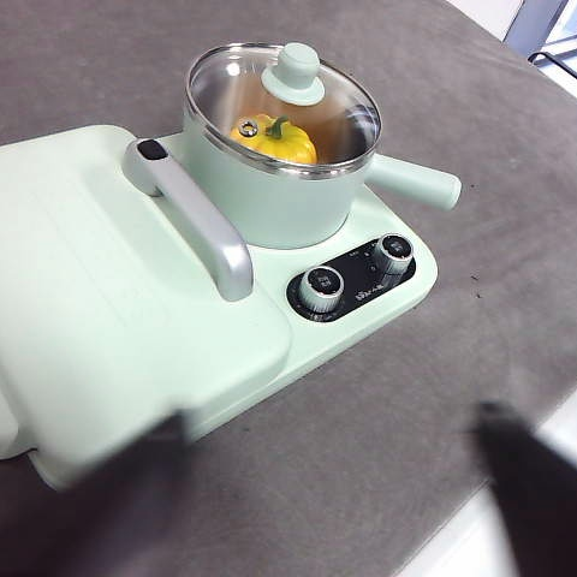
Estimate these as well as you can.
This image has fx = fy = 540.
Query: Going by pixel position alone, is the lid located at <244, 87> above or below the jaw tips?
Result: above
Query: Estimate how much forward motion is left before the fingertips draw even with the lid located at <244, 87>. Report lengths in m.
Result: 0.381 meters
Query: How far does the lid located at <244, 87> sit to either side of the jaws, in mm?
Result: left: 76 millimeters
